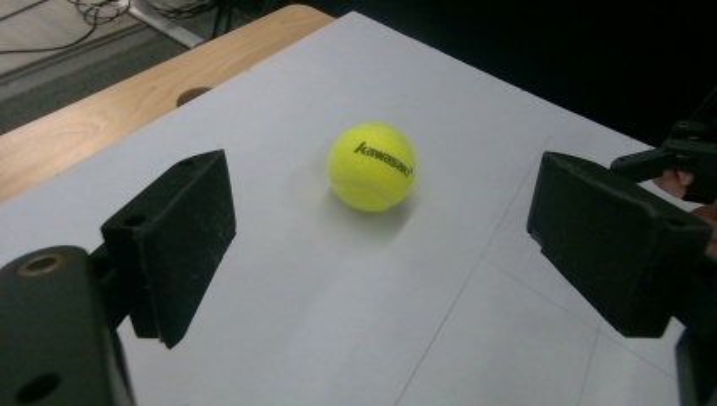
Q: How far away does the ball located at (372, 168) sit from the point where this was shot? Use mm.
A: About 250 mm.
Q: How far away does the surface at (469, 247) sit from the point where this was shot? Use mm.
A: About 288 mm.
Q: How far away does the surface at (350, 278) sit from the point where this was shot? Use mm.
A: About 259 mm.
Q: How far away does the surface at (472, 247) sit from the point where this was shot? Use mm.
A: About 288 mm.
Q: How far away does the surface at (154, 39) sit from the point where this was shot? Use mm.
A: About 1590 mm.
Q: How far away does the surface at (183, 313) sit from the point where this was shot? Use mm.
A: About 76 mm.
